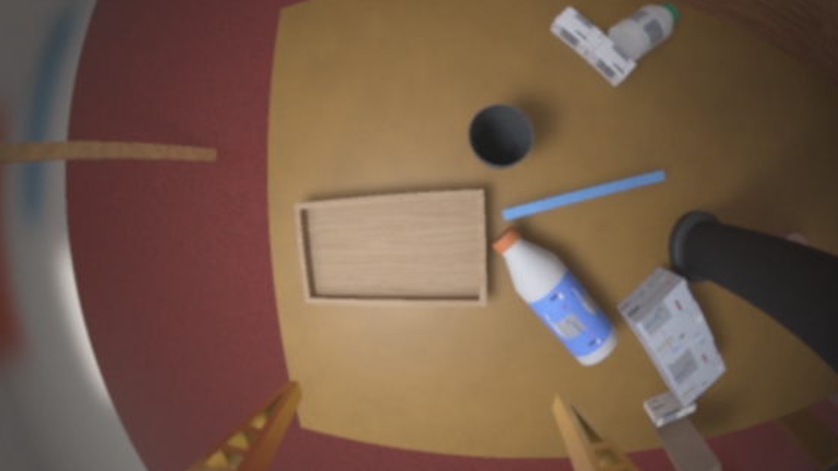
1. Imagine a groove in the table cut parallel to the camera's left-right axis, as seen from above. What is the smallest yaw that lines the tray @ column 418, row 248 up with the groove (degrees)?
3
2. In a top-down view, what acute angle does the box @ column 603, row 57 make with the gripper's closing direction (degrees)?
40
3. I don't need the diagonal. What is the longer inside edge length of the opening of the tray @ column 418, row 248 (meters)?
0.209
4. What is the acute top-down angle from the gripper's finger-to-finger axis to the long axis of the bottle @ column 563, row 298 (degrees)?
43
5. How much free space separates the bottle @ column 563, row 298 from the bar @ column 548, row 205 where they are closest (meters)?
0.009
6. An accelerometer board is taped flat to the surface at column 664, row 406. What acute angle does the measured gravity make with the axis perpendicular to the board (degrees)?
90
